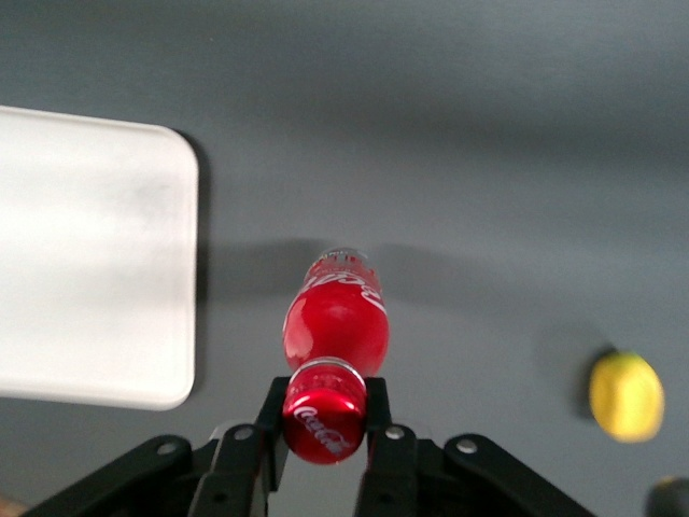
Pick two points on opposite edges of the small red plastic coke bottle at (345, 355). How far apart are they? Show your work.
Physical size ≈ 4.4 cm
Opposite edges: (285, 355), (384, 355)
Apparent size = 384 − 285 = 99 px
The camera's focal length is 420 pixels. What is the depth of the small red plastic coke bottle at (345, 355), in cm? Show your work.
Distance from the camera = focal length × physical size ÷ apparent size = 420 × 4.4 ÷ 99 = 18.7 cm
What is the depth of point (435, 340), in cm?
40.7
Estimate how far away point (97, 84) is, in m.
0.33
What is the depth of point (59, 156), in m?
0.35
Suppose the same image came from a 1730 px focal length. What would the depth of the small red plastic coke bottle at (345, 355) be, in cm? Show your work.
Distance from the camera = focal length × physical size ÷ apparent size = 1730 × 4.4 ÷ 99 = 76.9 cm
